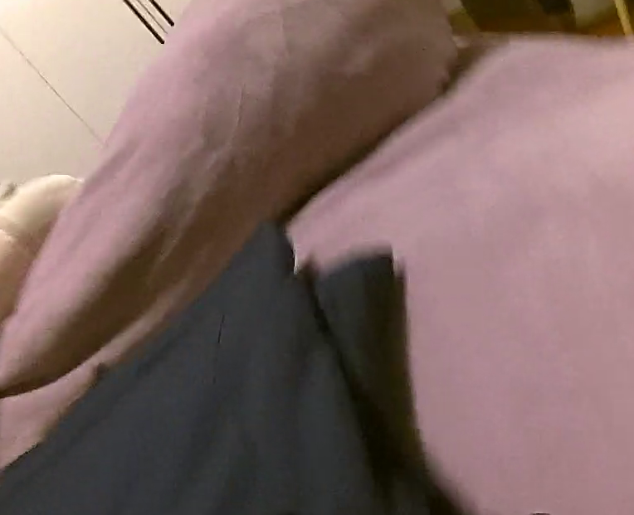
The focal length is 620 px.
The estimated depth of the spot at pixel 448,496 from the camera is 0.188 m.
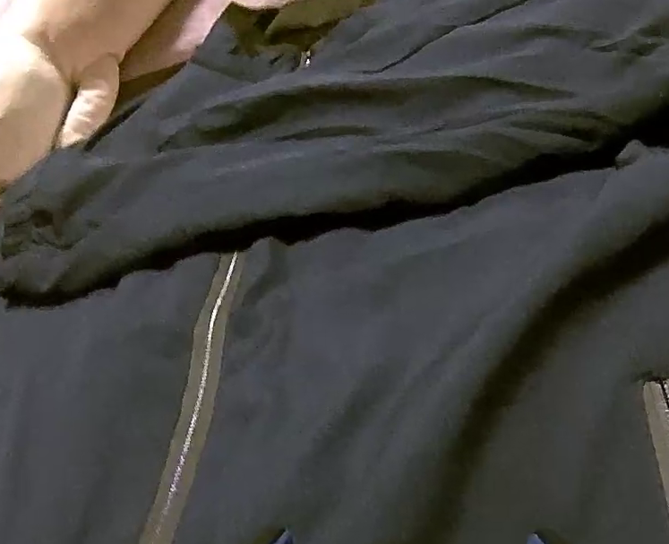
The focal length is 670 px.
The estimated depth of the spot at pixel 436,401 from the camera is 0.190 m.
